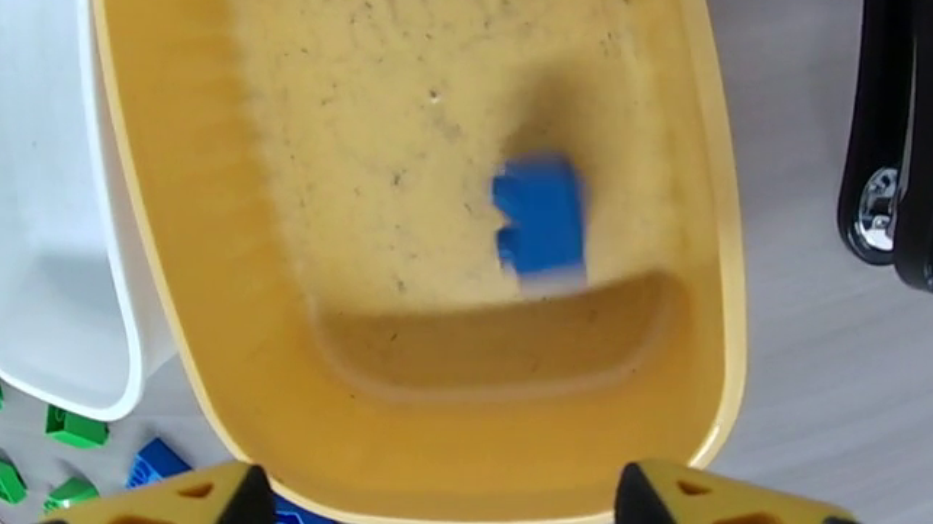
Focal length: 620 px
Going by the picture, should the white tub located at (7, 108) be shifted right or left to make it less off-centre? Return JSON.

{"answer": "right"}

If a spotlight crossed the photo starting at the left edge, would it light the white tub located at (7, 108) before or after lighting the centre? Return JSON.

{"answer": "before"}

